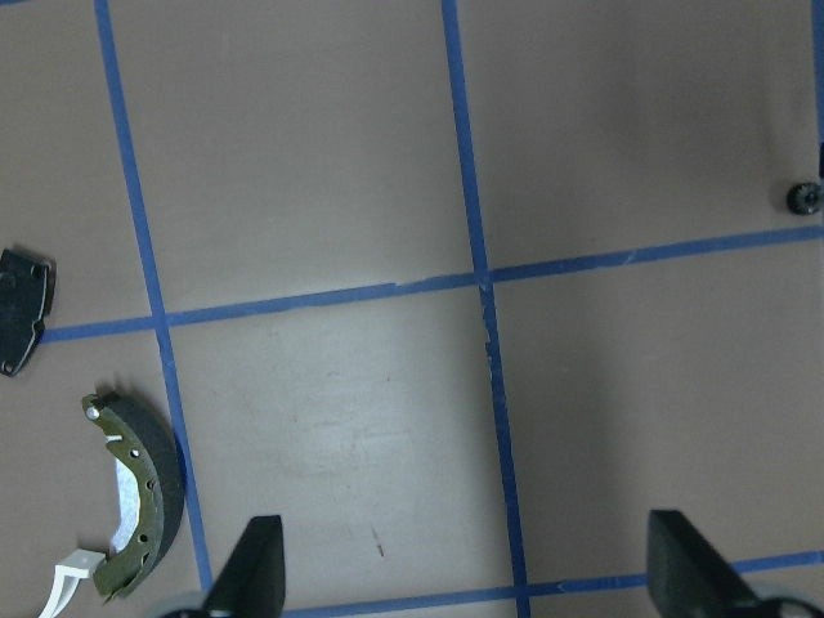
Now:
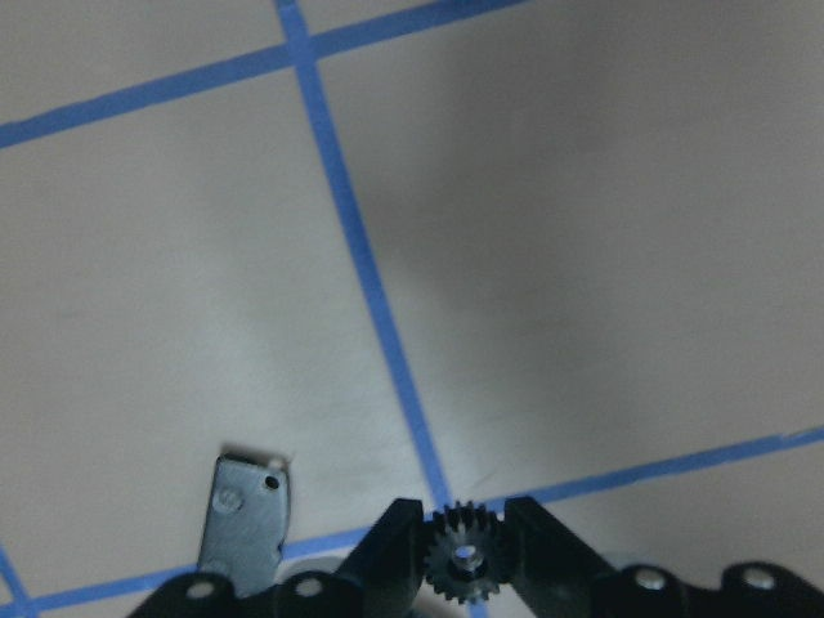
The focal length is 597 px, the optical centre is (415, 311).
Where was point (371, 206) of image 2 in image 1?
[125, 88]
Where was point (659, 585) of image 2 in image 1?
on the gripper
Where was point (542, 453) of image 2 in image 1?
[229, 278]
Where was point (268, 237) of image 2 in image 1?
[59, 102]
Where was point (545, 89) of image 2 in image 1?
[238, 26]
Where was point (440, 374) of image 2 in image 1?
[162, 210]
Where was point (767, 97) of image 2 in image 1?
[377, 45]
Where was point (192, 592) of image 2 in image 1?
on the gripper
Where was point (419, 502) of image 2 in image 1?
on the gripper
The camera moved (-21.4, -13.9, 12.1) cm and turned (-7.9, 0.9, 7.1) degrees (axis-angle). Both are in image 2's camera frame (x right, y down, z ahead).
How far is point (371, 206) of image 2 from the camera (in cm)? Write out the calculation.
In image 1: (125, 88)
Lens distortion: small
Corrected for the turn = (125, 88) rotated by (7.9, -0.9, -7.1) degrees = (63, 28)
Parallax in x = 63 − 371 = -308 px
Pixels from centre = 63 − 415 = -352 px
Depth = (focal length × move right − pixels from centre × move ahead) ÷ parallax = (597 × (-21.4) − (-352) × 12.1) ÷ (-308) = (-12775.8 − (-4259.2)) ÷ (-308) = -8516.6 ÷ (-308) = 27.7 cm
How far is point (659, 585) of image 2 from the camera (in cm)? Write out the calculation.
In image 1: it moves with the camera, so can't triangulate
Estimated depth ≈ 10.7 cm
